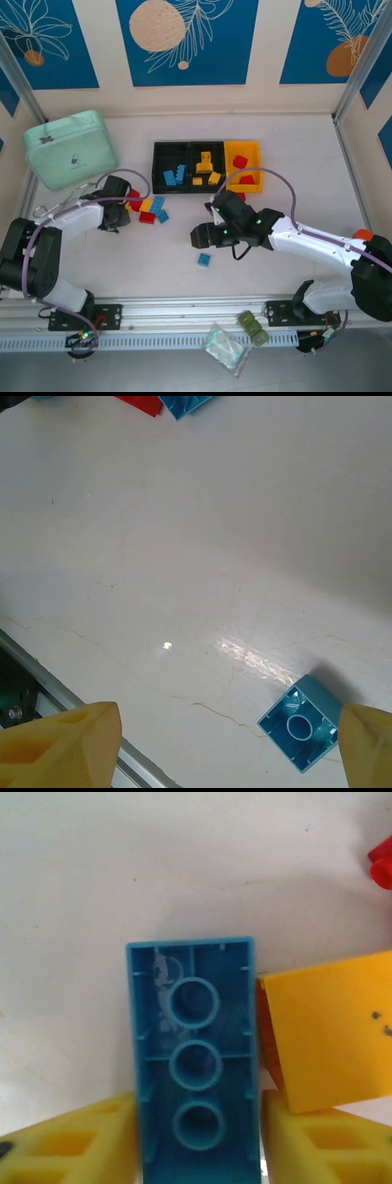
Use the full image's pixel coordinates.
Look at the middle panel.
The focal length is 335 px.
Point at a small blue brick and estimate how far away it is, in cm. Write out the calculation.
Location: (299, 722)
Opposite edges: (280, 749), (332, 696)
Span in pixels = √((332 − 280)² + (749 − 696)²) = 74 px
Actual span ≈ 3.7 cm
Distance = focal length × actual span / span in pixels = 335 × 3.7 / 74 = 16.8 cm
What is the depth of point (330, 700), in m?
0.165
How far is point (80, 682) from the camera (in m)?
0.282
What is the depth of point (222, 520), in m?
0.198
